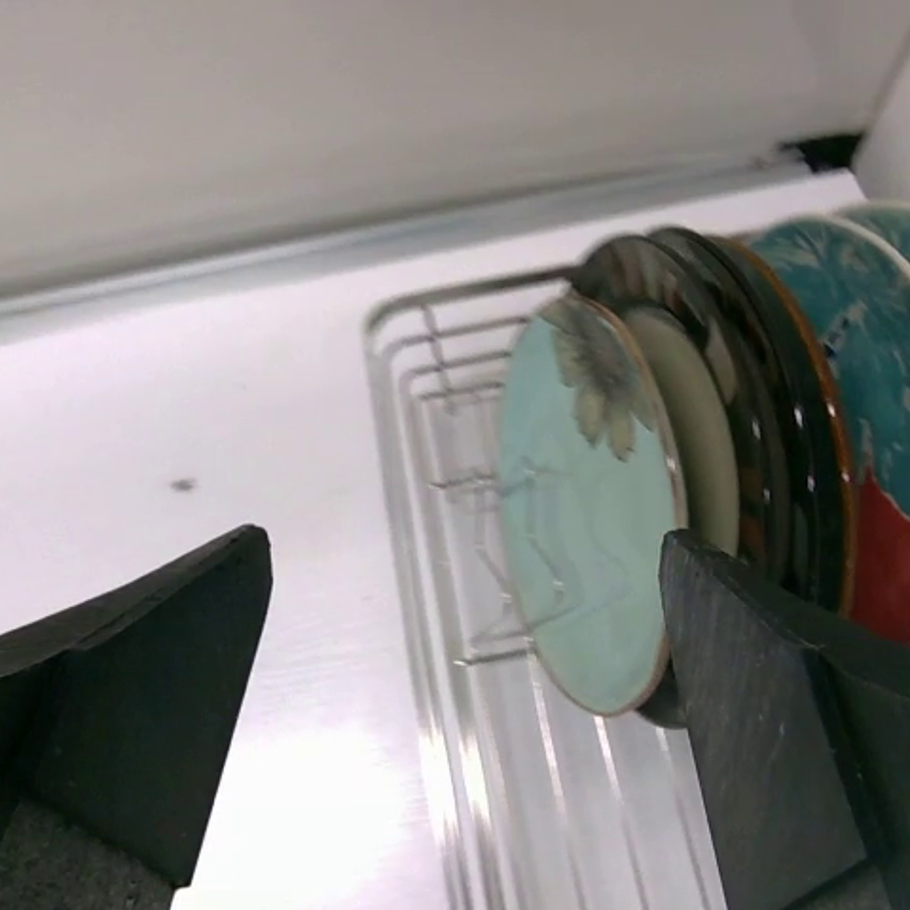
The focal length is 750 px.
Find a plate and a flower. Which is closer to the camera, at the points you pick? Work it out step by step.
Plate: at (884, 332), depth ≈ 30.9 cm
Flower: at (598, 368), depth ≈ 34.3 cm
Depths: 30.9 < 34.3
Closer: plate
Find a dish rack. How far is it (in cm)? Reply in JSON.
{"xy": [564, 806], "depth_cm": 40.7}
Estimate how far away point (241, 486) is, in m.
0.492
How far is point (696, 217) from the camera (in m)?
0.564
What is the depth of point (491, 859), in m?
0.399
